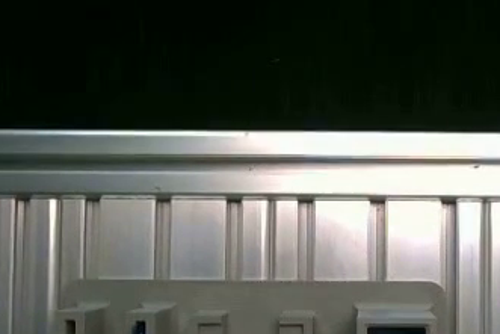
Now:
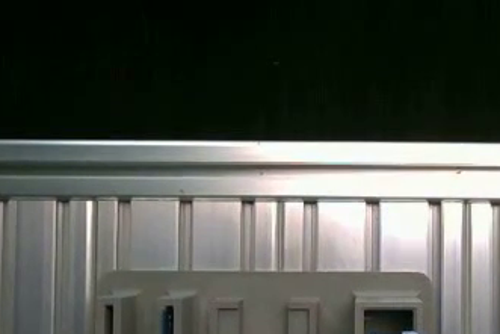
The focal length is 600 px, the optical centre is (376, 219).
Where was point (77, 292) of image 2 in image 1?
[38, 304]
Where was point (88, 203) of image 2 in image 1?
[51, 202]
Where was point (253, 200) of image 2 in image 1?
[240, 198]
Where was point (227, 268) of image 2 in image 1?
[210, 276]
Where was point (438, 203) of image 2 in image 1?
[453, 202]
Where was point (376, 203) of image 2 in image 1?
[382, 202]
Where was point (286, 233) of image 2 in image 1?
[278, 236]
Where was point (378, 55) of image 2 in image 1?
[382, 52]
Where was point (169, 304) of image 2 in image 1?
[141, 319]
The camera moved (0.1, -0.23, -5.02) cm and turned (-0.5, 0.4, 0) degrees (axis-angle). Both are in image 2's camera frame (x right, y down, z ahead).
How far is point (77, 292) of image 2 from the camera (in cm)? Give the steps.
In image 1: (38, 304)
Lens distortion: small
Corrected for the turn = (38, 304) rotated by (0.5, -0.4, 0) degrees = (33, 299)
Shift in x = 33 − 77 = -44 px
Pixels from centre = 33 − 376 = -343 px
Depth = (focal length × move right − pixels from centre × move ahead) ÷ shift = (600 × 0.1 − (-343) × (-5.02)) ÷ (-44) = (60 − 1721.86) ÷ (-44) = -1661.86 ÷ (-44) = 37.8 cm
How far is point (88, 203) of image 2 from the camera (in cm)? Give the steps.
In image 1: (51, 202)
Lens distortion: small
Corrected for the turn = (51, 202) rotated by (0.5, -0.4, 0) degrees = (45, 197)
Shift in x = 45 − 88 = -43 px
Pixels from centre = 45 − 376 = -331 px
Depth = (focal length × move right − pixels from centre × move ahead) ÷ shift = (600 × 0.1 − (-331) × (-5.02)) ÷ (-43) = (60 − 1661.62) ÷ (-43) = -1601.62 ÷ (-43) = 37.2 cm
